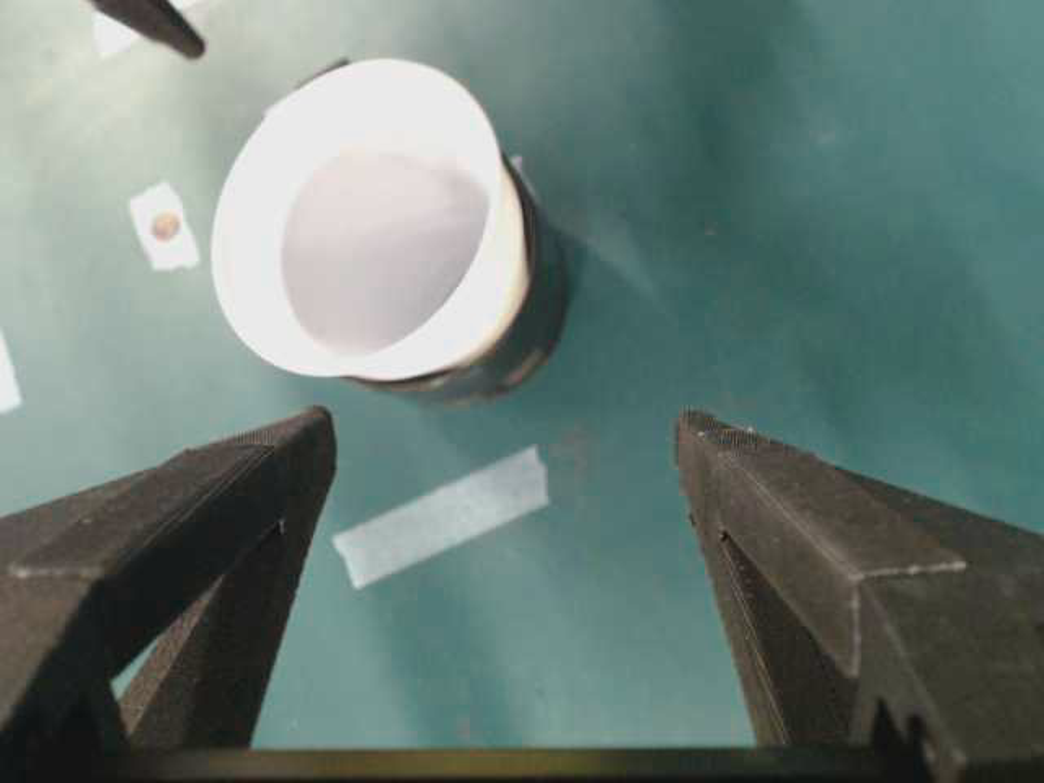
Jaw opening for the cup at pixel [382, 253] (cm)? 9.0
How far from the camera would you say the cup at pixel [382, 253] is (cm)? 30.0
